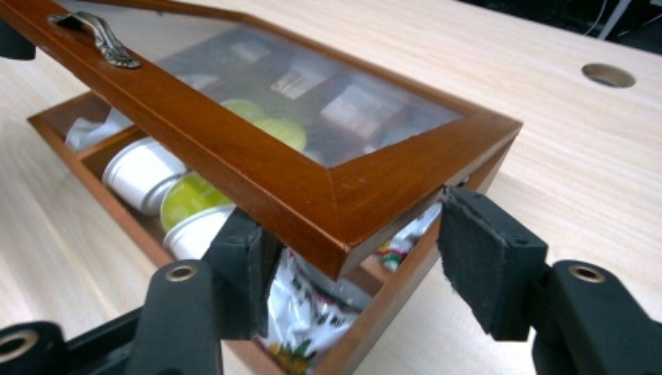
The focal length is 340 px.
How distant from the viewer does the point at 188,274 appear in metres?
0.066

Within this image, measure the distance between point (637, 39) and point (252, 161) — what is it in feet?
3.867

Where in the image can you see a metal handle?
(97, 36)

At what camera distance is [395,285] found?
140 mm

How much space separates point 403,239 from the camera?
0.171m

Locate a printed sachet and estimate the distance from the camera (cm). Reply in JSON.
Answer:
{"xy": [305, 311], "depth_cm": 16.0}

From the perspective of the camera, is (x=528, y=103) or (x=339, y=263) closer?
(x=339, y=263)

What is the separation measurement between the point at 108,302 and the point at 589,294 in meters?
0.224

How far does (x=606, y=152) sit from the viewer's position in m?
0.278

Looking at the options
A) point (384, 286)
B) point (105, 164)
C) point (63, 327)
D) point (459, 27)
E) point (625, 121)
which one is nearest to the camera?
point (384, 286)

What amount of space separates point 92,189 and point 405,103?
0.621 ft

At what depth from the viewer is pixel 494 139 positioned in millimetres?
173

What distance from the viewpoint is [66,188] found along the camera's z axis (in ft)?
0.820

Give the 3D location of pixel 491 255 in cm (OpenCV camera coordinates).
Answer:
(3.4, 1.5, 7.2)

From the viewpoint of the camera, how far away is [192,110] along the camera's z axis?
104 millimetres

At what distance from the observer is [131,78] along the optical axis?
11.8cm

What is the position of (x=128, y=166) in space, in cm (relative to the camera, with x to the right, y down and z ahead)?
(-12.2, -1.2, 20.4)

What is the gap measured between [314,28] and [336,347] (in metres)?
0.399

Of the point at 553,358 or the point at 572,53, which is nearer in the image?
the point at 553,358
